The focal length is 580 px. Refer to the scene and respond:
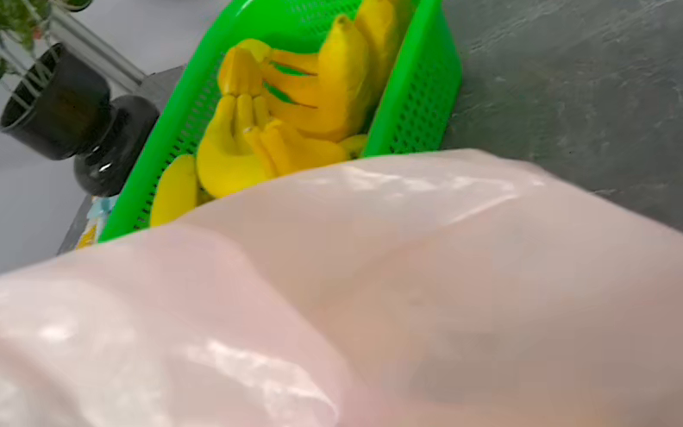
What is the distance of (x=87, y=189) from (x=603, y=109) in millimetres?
450

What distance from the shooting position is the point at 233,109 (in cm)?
45.2

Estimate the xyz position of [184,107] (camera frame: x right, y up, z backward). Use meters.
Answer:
(-0.132, 0.084, -0.481)

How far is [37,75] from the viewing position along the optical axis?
1.664 feet

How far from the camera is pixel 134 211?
1.484 feet

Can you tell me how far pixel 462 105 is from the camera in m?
0.425

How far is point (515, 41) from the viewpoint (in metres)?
0.421

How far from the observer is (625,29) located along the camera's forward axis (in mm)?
369

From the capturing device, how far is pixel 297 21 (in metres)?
0.494

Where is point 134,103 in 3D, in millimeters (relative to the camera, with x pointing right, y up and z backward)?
(-198, 99, -547)

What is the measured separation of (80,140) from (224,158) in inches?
7.11

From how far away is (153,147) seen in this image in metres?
0.470

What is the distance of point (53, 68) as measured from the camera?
508 mm

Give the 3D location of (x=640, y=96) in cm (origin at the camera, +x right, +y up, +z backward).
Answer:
(17.6, 6.5, -34.3)
